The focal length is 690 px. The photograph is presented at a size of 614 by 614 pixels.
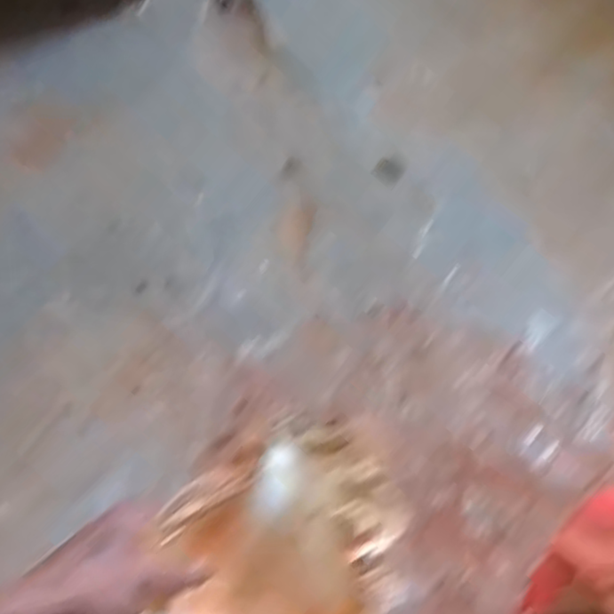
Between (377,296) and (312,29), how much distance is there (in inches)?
14.94

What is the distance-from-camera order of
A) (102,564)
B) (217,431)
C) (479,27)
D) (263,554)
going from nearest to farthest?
(102,564), (263,554), (217,431), (479,27)

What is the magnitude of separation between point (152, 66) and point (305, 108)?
198mm

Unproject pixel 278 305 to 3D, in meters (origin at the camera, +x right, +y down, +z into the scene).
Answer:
(-0.029, -0.002, 0.707)

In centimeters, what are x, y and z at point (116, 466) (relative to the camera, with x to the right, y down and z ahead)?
(-17.4, 14.6, 62.8)

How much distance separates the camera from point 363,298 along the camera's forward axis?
0.711m

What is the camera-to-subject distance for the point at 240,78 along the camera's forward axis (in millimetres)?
838

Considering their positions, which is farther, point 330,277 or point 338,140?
point 338,140

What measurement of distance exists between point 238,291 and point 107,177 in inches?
8.32

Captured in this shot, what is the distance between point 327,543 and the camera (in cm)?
53.4

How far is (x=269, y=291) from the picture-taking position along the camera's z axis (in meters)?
0.713

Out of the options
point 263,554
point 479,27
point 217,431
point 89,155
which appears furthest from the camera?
point 479,27

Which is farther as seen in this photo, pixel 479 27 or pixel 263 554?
pixel 479 27

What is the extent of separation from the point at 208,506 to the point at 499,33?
2.260ft

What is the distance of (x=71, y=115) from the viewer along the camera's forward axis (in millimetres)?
804

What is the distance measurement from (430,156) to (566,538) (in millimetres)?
437

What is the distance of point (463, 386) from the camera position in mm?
671

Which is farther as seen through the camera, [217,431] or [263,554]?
[217,431]

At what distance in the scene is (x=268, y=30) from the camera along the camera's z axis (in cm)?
87.1

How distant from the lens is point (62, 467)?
62.7 centimetres

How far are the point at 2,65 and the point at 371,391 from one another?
1.990 ft

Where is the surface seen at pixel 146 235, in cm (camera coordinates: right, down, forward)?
(-17.3, -7.8, 73.6)

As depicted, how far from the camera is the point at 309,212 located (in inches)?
29.83
